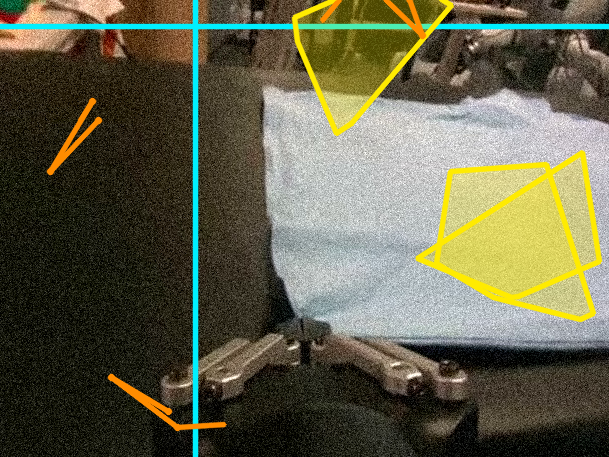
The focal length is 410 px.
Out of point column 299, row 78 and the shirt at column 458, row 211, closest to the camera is the shirt at column 458, row 211.
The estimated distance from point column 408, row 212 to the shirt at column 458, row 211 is 0.053 metres.
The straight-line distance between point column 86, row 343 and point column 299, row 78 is 0.506 metres.
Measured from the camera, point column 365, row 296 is 0.292 metres away.
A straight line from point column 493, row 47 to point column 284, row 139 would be 2.006 metres long.
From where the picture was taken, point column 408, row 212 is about 0.376 metres away.
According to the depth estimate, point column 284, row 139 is 0.455 metres from the camera.
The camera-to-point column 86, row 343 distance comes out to 0.231 metres.
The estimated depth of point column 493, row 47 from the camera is 2.037 metres.
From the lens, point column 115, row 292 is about 0.262 metres away.
